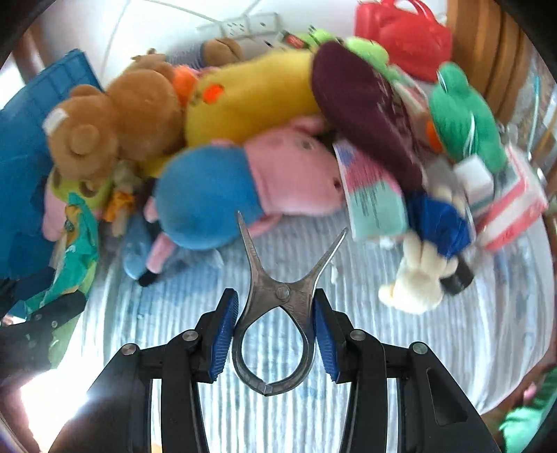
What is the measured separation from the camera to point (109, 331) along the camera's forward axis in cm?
17.8

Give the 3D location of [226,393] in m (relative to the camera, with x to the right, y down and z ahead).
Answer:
(-0.041, 0.134, 0.147)

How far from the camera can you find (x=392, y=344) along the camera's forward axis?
151 mm

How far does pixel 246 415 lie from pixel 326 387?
0.072 m

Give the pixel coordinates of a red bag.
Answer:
(404,31)

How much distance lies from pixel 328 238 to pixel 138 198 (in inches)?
9.16

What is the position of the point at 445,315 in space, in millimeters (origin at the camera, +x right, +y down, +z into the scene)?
(168, 76, 151)

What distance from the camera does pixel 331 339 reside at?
0.076m

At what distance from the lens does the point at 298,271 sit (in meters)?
0.192

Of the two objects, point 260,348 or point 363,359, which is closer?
point 363,359

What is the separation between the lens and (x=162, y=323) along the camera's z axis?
180 mm

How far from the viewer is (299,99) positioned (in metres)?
0.174

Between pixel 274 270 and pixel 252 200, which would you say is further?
pixel 274 270

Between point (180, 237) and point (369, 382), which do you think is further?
point (180, 237)

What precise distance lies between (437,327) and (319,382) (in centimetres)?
12.2

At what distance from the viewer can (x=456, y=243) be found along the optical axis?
122mm

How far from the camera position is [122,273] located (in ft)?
0.689

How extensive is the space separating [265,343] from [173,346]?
11.4 cm
